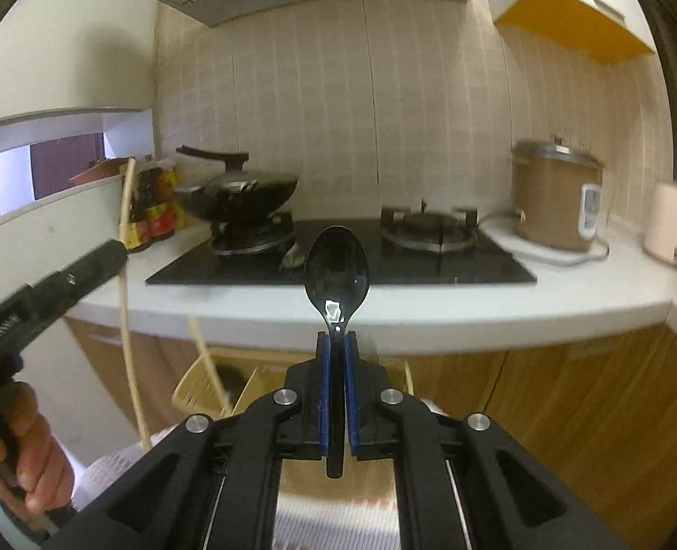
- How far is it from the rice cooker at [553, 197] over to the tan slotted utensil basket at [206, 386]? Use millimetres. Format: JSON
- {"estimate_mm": 715}
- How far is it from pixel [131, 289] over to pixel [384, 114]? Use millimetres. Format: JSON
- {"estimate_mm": 820}
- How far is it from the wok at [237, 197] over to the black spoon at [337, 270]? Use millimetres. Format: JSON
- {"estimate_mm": 442}
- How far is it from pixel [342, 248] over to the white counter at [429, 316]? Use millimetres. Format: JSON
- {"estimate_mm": 245}
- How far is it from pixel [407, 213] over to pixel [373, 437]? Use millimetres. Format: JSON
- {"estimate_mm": 590}
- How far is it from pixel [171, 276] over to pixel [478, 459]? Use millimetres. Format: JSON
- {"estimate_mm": 586}
